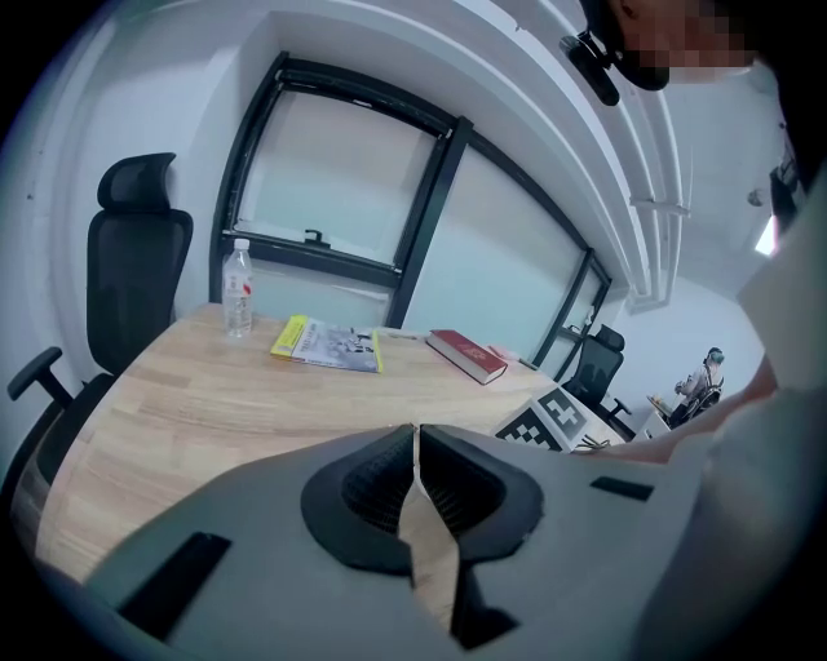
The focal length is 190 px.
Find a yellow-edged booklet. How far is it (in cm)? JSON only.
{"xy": [305, 341], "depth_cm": 45.5}
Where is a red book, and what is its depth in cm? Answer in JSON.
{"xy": [469, 356], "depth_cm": 62.9}
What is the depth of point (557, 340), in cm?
202.1
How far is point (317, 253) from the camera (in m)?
0.811
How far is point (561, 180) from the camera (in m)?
0.839
